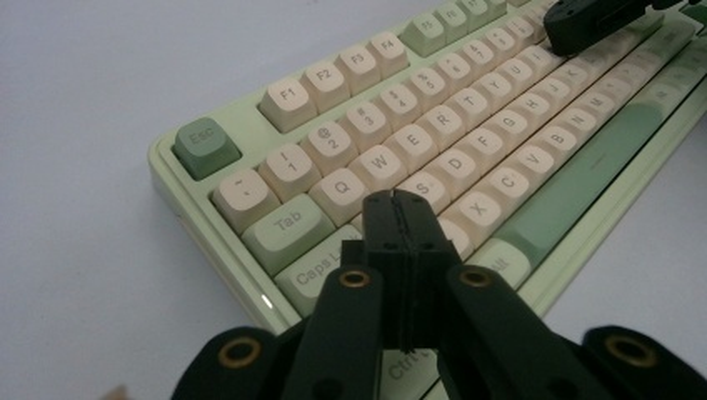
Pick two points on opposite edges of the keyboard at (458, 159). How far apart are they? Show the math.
Actual size ≈ 23.4 cm
Opposite edges: (154, 181), (678, 144)
Size in the image = √((678 − 154)² + (181 − 144)²) = 525 px
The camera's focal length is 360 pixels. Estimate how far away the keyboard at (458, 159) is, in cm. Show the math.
Distance = focal length × actual size ÷ size in the image = 360 × 23.4 ÷ 525 = 16.0 cm
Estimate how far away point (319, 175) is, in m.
0.136
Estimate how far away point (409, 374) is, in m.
0.101
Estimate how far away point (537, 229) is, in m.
0.131
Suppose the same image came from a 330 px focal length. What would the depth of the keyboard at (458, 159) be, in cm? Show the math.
Distance = focal length × actual size ÷ size in the image = 330 × 23.4 ÷ 525 = 14.7 cm
